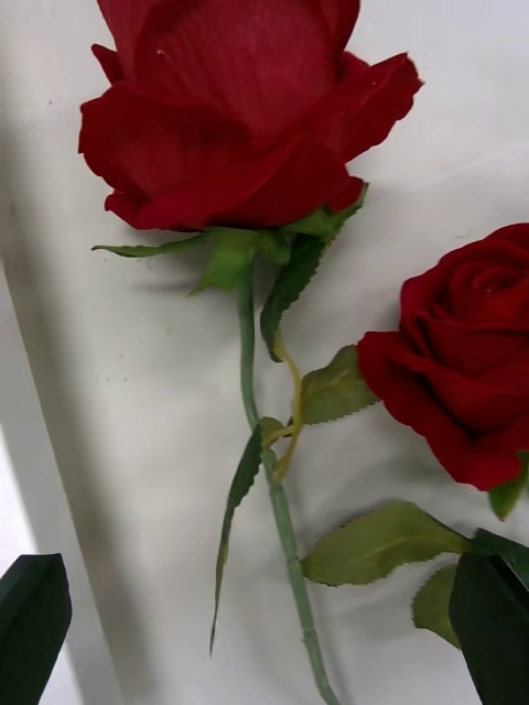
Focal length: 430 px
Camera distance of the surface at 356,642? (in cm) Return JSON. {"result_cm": 19.6}
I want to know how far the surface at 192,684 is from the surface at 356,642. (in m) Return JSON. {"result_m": 0.075}
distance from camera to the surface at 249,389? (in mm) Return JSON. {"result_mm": 171}
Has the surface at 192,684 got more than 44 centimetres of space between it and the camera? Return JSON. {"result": false}
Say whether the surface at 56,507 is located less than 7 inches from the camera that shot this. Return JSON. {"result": true}
